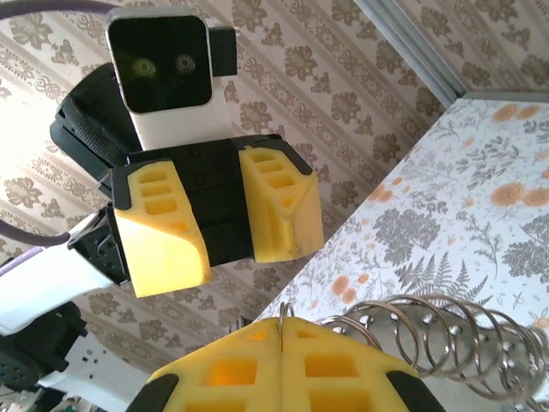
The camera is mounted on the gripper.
The camera depth at point x=173, y=376 is 62 millimeters.
The range from the camera to point x=411, y=270 is 508 millimeters.
The distance between the lens and point x=135, y=252 is 114 millimeters.
Between point x=272, y=345 and point x=239, y=145, the one closer to the camera is point x=272, y=345.
Checking point x=68, y=29 against point x=346, y=158, the farther from the camera turns out to be point x=346, y=158.
